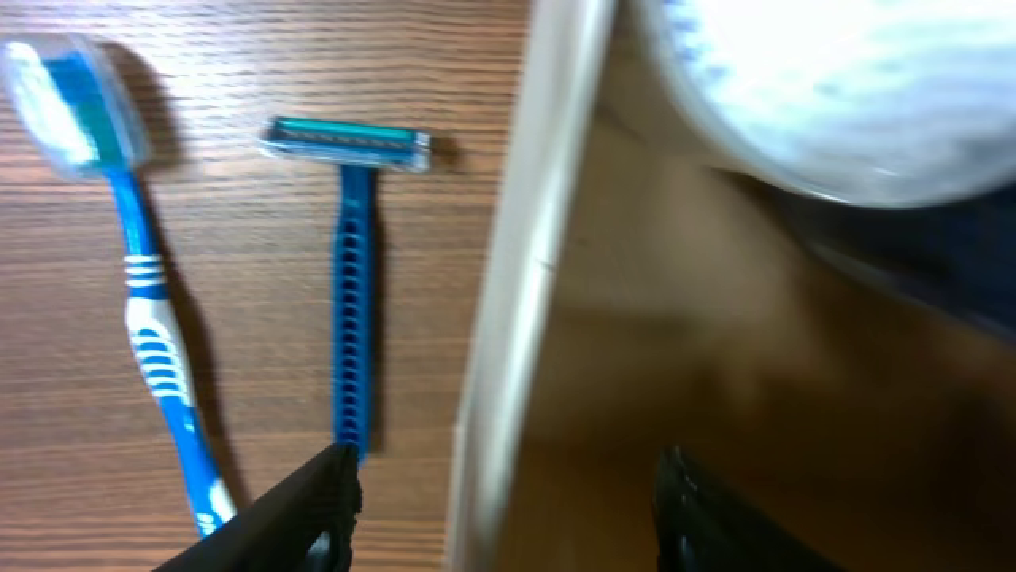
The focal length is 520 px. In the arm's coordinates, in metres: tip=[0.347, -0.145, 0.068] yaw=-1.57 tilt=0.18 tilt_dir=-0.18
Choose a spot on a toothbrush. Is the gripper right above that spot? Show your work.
Toothbrush: at (65, 88)
Spot straight below the gripper: (499, 324)
Offset right in the picture ≈ -0.111 m
Offset up in the picture ≈ 0.070 m
Picture right, in the arm's axes = (cos(yaw), sin(yaw)) = (cos(-1.57), sin(-1.57)) = (0.001, -1.000)
Picture up, in the arm's axes = (-sin(yaw), cos(yaw)) = (1.000, 0.001)
Move = offset right * picture right + offset up * picture up = -0.111 * (0.001, -1.000) + 0.070 * (1.000, 0.001) = (0.070, 0.111) m
Goal = tip + move = (0.347, -0.145) + (0.070, 0.111) = (0.417, -0.034) m
Length of the move = sqrt(0.070^2 + 0.111^2) = 0.131 m
Lined up (within 0.02 m)? 0.131 >= 0.02, so no
